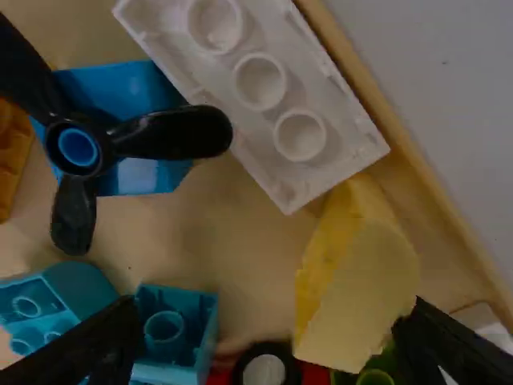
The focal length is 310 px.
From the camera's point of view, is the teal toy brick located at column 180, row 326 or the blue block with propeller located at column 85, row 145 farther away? the teal toy brick
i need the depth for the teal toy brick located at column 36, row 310 ~10.6 cm
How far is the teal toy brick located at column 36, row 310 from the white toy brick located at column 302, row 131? ~10.7 cm
